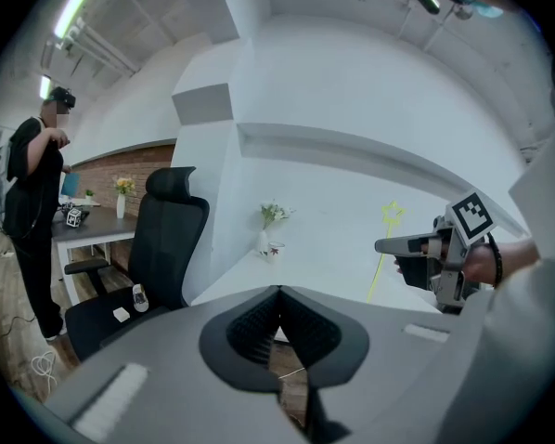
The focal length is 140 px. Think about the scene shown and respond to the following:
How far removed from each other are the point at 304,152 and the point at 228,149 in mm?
455

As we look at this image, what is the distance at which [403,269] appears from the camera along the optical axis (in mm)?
193

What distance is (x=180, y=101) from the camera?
1.870 feet

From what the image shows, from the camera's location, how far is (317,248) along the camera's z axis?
82.5 cm

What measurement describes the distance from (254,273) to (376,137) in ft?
3.015

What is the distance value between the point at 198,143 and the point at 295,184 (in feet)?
2.085

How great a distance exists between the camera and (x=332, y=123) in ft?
2.044

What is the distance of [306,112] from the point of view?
2.083 ft

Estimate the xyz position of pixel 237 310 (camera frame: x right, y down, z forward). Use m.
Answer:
(-0.022, 0.050, 0.070)

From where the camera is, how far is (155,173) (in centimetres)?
56.0

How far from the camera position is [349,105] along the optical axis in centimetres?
60.2

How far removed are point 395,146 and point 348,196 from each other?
41.1 cm

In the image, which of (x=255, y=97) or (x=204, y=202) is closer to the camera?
(x=204, y=202)

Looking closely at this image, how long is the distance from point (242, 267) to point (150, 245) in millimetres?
471

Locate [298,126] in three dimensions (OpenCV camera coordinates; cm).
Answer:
(11.3, -51.1, 65.6)

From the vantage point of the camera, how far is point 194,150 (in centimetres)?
69.3

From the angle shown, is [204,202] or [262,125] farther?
[262,125]

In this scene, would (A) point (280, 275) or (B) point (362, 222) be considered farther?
(B) point (362, 222)

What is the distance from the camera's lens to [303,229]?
83.0 cm

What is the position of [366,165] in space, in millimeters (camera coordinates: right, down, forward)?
(563, -353, 763)

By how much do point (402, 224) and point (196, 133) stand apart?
4.700 feet
